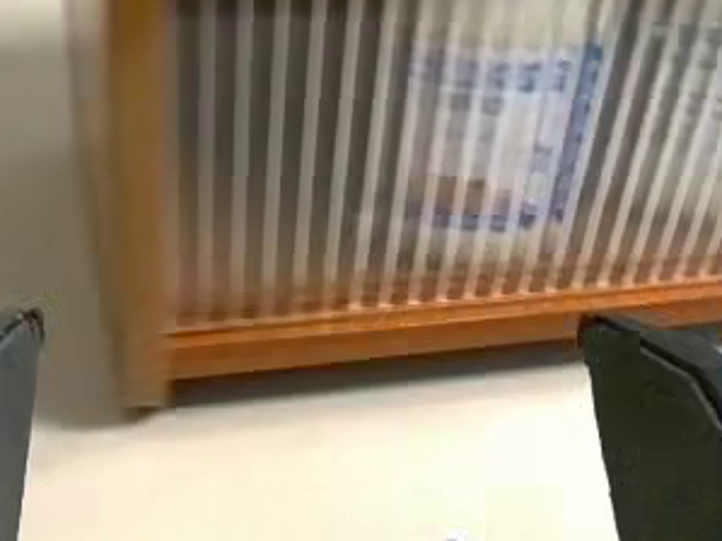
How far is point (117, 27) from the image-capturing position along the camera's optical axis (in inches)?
6.03

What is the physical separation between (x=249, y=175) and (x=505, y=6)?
0.056m

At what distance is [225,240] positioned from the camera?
18.8 centimetres

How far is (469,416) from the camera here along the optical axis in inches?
8.34

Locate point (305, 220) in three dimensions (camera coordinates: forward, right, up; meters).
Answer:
(0.191, -0.011, 0.010)

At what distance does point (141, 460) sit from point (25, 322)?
95 millimetres

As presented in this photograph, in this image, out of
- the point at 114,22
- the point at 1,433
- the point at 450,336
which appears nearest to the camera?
the point at 1,433

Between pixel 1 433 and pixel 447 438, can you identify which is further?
pixel 447 438

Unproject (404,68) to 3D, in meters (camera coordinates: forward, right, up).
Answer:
(0.179, 0.008, 0.037)

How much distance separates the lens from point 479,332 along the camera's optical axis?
0.217 metres

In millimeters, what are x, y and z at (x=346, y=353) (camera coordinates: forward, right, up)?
(207, -3, -18)

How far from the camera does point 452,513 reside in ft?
0.612

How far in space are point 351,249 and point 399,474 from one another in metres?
0.047

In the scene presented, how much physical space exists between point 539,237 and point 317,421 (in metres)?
0.062

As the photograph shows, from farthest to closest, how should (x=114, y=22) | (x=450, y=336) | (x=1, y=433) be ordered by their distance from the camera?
(x=450, y=336) → (x=114, y=22) → (x=1, y=433)

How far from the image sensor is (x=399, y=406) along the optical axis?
21.1 cm

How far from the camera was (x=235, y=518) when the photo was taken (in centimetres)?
17.9

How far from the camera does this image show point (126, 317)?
0.184m

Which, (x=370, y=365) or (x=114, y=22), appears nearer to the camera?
(x=114, y=22)

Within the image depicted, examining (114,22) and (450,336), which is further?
(450,336)

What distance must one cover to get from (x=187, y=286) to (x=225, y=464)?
0.121 feet

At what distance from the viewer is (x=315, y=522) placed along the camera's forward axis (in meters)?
0.180

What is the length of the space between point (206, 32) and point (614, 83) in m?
0.083
